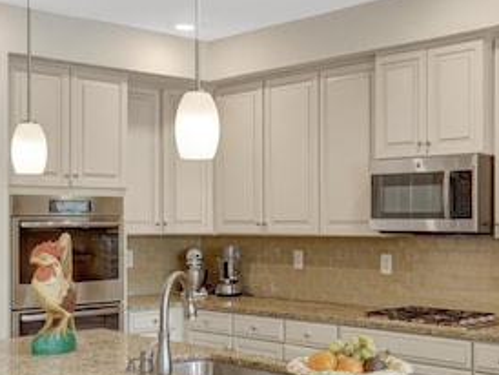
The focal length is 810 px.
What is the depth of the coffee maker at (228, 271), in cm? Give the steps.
Opposite edges: (226, 245), (230, 296)
Physical span ~ 37.8 cm
Span in the image = sqrt((230 - 226)**2 + (296 - 245)**2) = 51 px
Distance from the camera = focal length * physical span / span in the image = 810 * 37.8 / 51 = 600.4 cm
